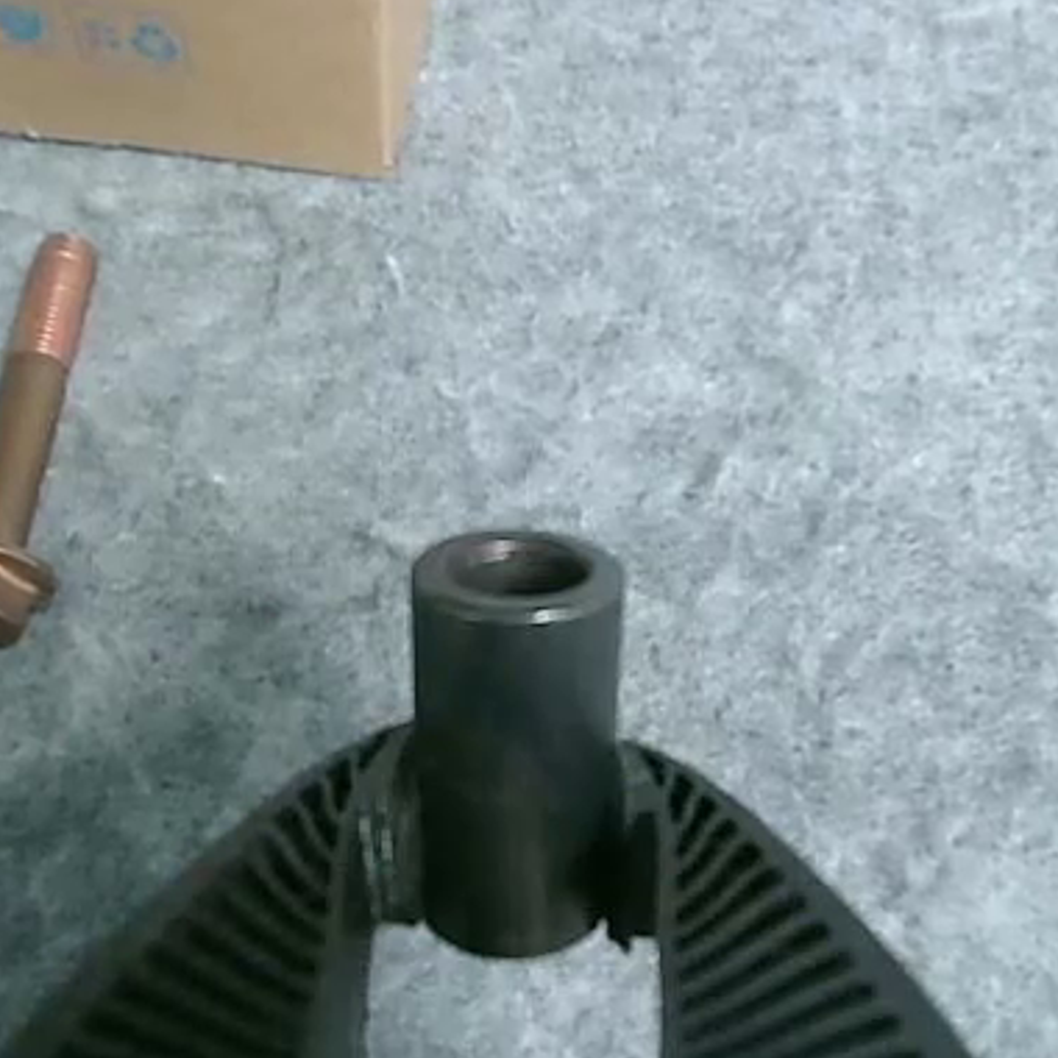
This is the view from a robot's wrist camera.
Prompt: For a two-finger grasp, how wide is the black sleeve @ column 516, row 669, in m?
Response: 0.018 m

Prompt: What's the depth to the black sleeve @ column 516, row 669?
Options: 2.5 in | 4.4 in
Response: 4.4 in

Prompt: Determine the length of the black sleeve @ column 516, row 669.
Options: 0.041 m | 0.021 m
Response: 0.041 m

